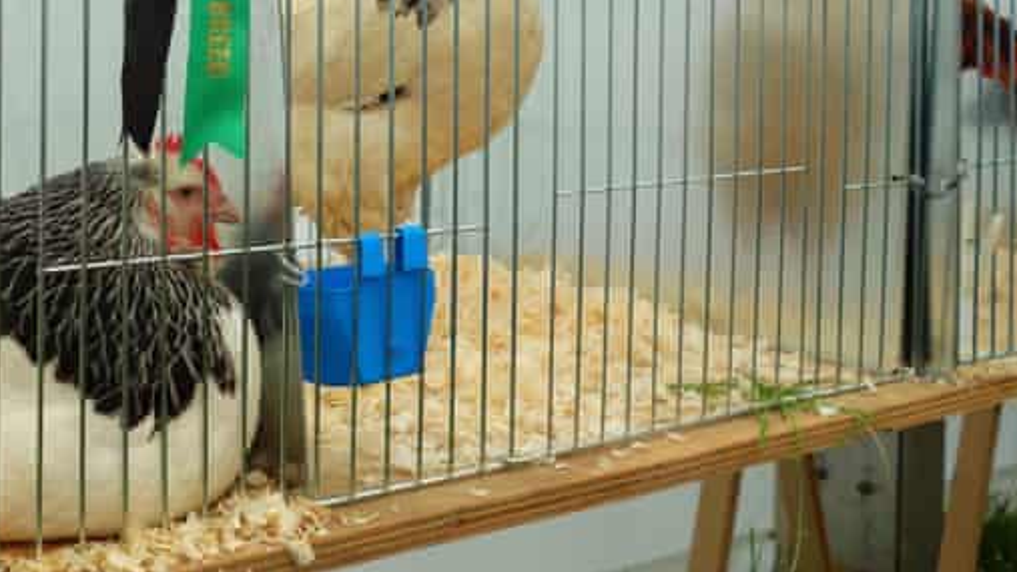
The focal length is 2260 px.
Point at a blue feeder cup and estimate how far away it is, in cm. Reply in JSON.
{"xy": [372, 314], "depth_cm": 135.2}
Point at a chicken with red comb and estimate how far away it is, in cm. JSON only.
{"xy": [414, 31], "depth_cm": 167.6}
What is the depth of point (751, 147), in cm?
157.4
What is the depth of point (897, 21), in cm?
157.0
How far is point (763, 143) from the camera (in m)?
1.570
